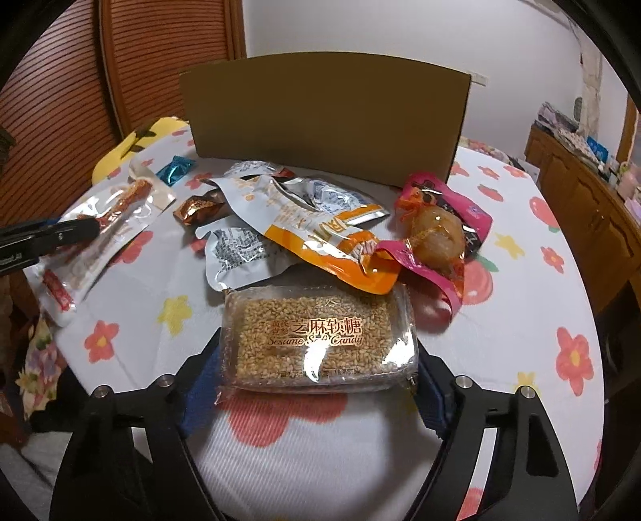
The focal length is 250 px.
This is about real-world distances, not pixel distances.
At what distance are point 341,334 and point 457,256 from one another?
0.08m

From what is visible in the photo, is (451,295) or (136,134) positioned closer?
(451,295)

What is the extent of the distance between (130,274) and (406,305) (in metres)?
0.19

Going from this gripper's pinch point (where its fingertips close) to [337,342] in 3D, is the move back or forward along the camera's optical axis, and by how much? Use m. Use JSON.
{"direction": "back", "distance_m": 0.032}

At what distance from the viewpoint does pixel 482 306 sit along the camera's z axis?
0.425 feet

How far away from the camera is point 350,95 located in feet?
0.54

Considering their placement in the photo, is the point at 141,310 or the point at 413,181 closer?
the point at 141,310

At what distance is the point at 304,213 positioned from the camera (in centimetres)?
14.1

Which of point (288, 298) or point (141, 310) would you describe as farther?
point (141, 310)

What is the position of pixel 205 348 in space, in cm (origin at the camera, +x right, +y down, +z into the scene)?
(-4.5, 3.4, 9.1)

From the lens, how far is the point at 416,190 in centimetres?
16.5

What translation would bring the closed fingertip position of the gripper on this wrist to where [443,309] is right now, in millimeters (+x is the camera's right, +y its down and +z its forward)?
(76, -10, 2)

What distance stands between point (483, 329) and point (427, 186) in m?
0.11

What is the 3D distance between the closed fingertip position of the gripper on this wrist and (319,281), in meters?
0.03

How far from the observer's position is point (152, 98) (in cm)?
60.6

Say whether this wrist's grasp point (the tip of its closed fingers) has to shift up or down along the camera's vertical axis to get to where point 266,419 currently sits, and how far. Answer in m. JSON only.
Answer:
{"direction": "down", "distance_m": 0.033}

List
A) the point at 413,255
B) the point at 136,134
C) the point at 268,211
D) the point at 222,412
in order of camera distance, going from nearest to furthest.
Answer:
the point at 222,412 < the point at 413,255 < the point at 268,211 < the point at 136,134

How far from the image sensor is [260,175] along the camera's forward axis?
17.7 cm

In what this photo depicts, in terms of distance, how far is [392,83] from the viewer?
144 mm

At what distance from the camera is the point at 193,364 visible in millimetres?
81

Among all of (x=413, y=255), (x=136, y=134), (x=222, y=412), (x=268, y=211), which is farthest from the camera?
(x=136, y=134)

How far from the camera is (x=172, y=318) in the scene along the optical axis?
0.13 meters

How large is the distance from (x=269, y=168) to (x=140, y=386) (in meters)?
0.20

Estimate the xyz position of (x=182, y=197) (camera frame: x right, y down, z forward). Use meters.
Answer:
(-0.134, -0.069, 0.219)

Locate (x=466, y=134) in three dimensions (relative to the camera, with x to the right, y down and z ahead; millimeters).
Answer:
(1277, -1105, 1565)

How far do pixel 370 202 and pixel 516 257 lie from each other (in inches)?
5.42

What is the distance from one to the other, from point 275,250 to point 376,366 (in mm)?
87
